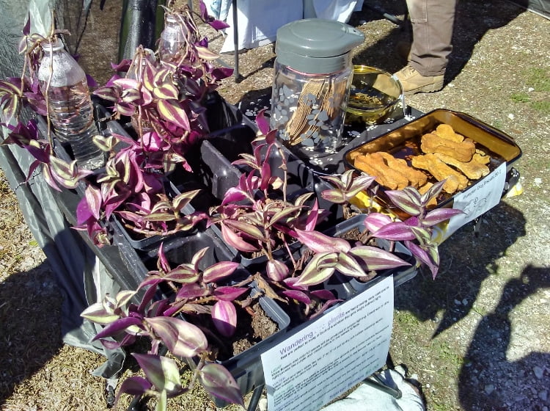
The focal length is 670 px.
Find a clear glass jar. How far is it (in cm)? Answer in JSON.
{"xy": [310, 108], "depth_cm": 107.8}
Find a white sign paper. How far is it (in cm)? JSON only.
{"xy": [478, 199], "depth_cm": 99.3}
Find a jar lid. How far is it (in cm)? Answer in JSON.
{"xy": [316, 45], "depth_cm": 99.5}
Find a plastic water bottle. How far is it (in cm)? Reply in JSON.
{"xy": [70, 105], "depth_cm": 93.9}
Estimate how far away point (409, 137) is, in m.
1.139
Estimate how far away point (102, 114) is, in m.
1.026
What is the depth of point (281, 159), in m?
0.929
